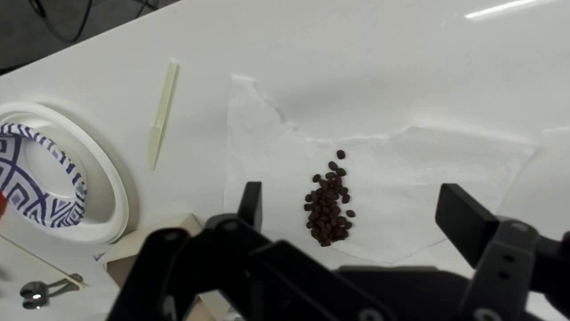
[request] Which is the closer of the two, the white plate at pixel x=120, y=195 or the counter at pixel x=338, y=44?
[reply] the counter
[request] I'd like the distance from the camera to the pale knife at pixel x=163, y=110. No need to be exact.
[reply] ~37 cm
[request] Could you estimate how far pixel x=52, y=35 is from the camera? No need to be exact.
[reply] ~137 cm
